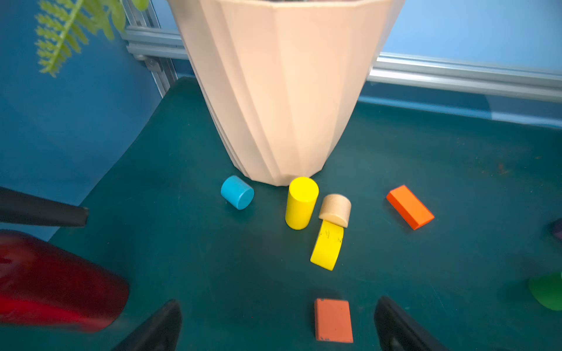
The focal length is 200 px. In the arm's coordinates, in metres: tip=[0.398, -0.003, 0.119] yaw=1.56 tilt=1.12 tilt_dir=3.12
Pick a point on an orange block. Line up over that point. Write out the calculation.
Orange block: at (414, 212)
Going straight down, the gripper lands at: (274, 323)
Error right in the image: about 0.164 m
Error up in the image: about 0.102 m
Image right, in the arm's axes = (cos(yaw), sin(yaw)) = (cos(1.56), sin(1.56)) = (0.011, 1.000)
Image up, in the arm's axes = (-sin(yaw), cos(yaw)) = (-1.000, 0.011)
Move = error right * image right + error up * image up = 0.164 * (0.011, 1.000) + 0.102 * (-1.000, 0.011) = (-0.100, 0.165) m
Target = tip + move = (0.398, -0.003) + (-0.100, 0.165) = (0.298, 0.162) m
Distance to move = sqrt((-0.100)^2 + 0.165^2) = 0.193 m
Lined up before the move (within 0.02 m)? 0.193 >= 0.02, so no
